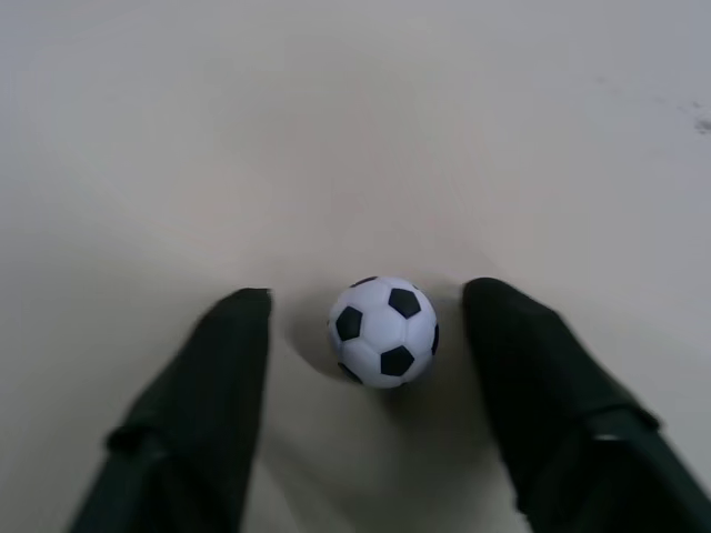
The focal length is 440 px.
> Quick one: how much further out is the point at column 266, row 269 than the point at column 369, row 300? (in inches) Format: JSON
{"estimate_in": 0.9}
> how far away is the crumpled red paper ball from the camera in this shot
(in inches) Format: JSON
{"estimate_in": null}
